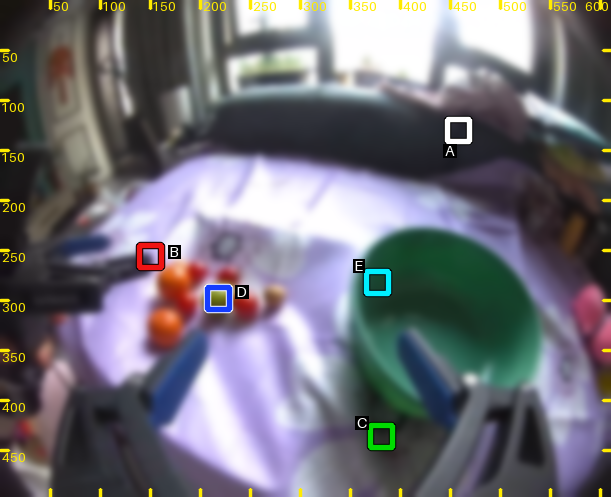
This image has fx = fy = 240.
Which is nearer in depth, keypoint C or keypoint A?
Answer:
keypoint C
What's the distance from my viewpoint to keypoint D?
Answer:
24.4 centimeters
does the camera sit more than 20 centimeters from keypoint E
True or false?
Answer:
true
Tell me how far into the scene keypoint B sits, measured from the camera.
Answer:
15.2 centimeters
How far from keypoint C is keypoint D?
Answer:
21.3 centimeters
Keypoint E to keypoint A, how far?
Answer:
50.9 centimeters
